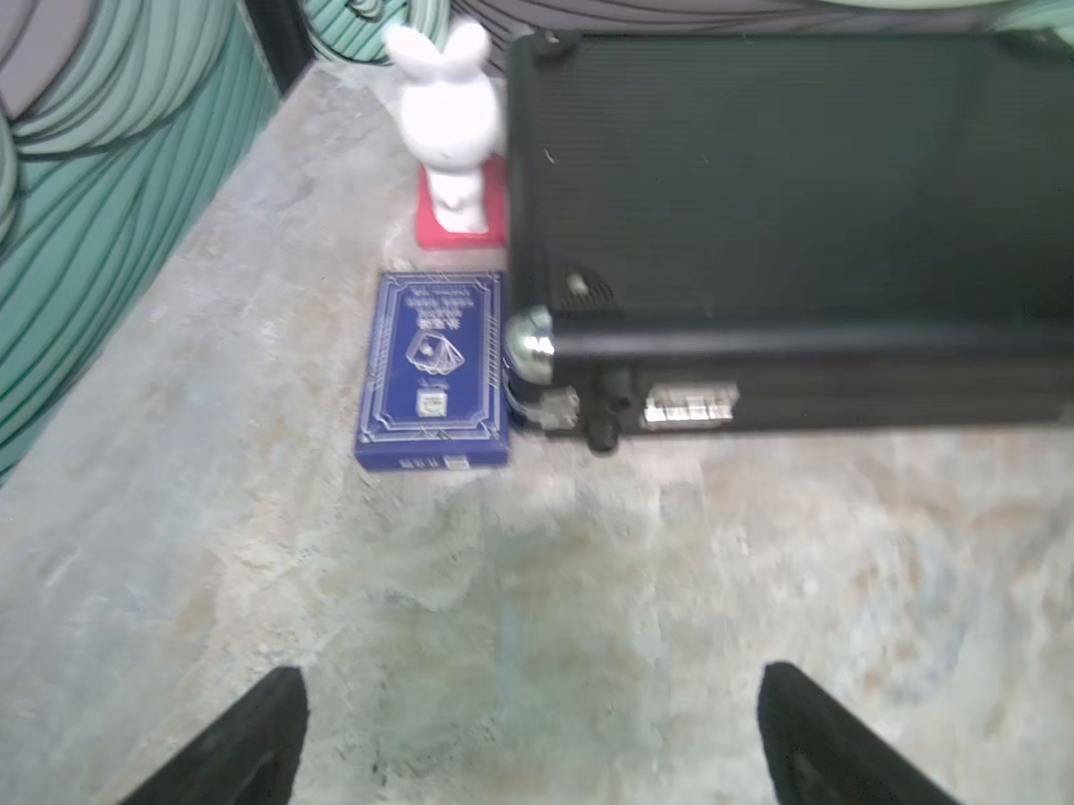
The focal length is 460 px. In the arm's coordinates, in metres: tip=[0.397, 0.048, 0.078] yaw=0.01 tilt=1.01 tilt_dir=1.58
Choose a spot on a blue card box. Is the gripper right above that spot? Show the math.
Blue card box: pixel (434, 368)
Going straight down, the gripper lands at: (530, 694)
Offset right in the picture ~ -0.041 m
Offset up in the picture ~ 0.114 m
Picture right, in the arm's axes = (cos(yaw), sin(yaw)) = (cos(0.01), sin(0.01)) = (1.000, 0.010)
Picture up, in the arm's axes = (-sin(yaw), cos(yaw)) = (-0.010, 1.000)
Move = offset right * picture right + offset up * picture up = -0.041 * (1.000, 0.010) + 0.114 * (-0.010, 1.000) = (-0.042, 0.114) m
Target = tip + move = (0.397, 0.048) + (-0.042, 0.114) = (0.355, 0.162) m
Length of the move = sqrt((-0.042)**2 + 0.114**2) = 0.121 m
Lined up (within 0.02 m)? 0.121 >= 0.02, so no
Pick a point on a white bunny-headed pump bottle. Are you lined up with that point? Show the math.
White bunny-headed pump bottle: pixel (450, 120)
Going straight down, the gripper lands at: (530, 694)
Offset right in the picture ~ -0.033 m
Offset up in the picture ~ 0.193 m
Picture right, in the arm's axes = (cos(yaw), sin(yaw)) = (cos(0.01), sin(0.01)) = (1.000, 0.010)
Picture up, in the arm's axes = (-sin(yaw), cos(yaw)) = (-0.010, 1.000)
Move = offset right * picture right + offset up * picture up = -0.033 * (1.000, 0.010) + 0.193 * (-0.010, 1.000) = (-0.035, 0.193) m
Target = tip + move = (0.397, 0.048) + (-0.035, 0.193) = (0.362, 0.241) m
Length of the move = sqrt((-0.035)**2 + 0.193**2) = 0.196 m
Lined up (within 0.02 m)? 0.196 >= 0.02, so no
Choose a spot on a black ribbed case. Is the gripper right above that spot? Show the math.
Black ribbed case: pixel (841, 200)
Going straight down, the gripper lands at: (530, 694)
Offset right in the picture ~ 0.121 m
Offset up in the picture ~ 0.153 m
Picture right, in the arm's axes = (cos(yaw), sin(yaw)) = (cos(0.01), sin(0.01)) = (1.000, 0.010)
Picture up, in the arm's axes = (-sin(yaw), cos(yaw)) = (-0.010, 1.000)
Move = offset right * picture right + offset up * picture up = 0.121 * (1.000, 0.010) + 0.153 * (-0.010, 1.000) = (0.119, 0.154) m
Target = tip + move = (0.397, 0.048) + (0.119, 0.154) = (0.516, 0.202) m
Length of the move = sqrt(0.119**2 + 0.154**2) = 0.195 m
Lined up (within 0.02 m)? 0.195 >= 0.02, so no
